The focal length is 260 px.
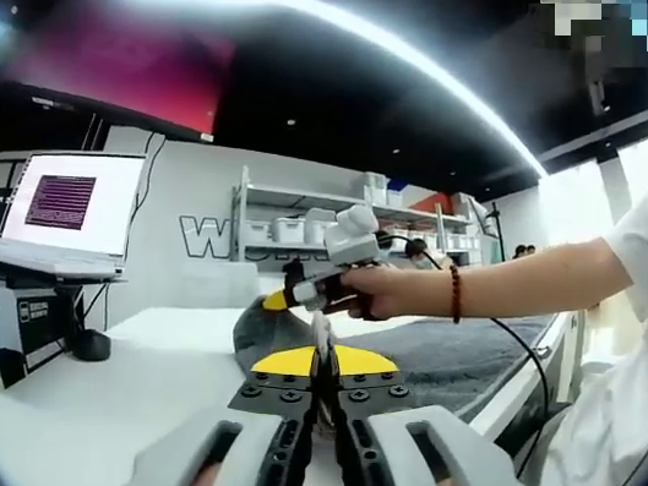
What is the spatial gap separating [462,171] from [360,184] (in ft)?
6.92

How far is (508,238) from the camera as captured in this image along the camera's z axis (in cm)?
438.2

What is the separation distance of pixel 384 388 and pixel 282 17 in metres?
2.22

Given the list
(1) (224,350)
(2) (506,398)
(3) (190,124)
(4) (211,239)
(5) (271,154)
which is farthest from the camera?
(5) (271,154)

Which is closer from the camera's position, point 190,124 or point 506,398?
point 506,398

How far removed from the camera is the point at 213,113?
50.2 cm

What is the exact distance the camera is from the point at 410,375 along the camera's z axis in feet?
0.77

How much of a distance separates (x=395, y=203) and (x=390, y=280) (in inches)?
130.37

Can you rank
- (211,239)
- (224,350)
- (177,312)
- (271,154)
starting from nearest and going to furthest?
(224,350), (177,312), (211,239), (271,154)

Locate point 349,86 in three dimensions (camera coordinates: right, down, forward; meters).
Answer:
(0.263, -1.565, 2.251)

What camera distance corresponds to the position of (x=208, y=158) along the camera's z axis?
111.39 inches

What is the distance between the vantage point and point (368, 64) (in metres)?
1.97

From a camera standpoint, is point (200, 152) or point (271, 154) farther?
point (271, 154)

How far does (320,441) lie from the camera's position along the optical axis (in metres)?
0.13

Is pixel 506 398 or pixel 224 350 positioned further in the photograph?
pixel 224 350

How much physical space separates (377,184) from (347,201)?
0.61 m

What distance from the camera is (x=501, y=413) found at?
0.13 meters

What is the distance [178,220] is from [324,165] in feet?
7.16

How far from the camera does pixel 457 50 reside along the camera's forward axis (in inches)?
64.84

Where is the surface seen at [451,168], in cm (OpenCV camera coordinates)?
(216.7, -124.5, 389.1)

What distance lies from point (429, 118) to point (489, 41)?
134.8 centimetres

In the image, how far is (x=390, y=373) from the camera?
3.23 inches

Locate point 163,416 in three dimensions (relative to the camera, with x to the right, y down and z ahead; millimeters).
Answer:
(-125, 139, 140)
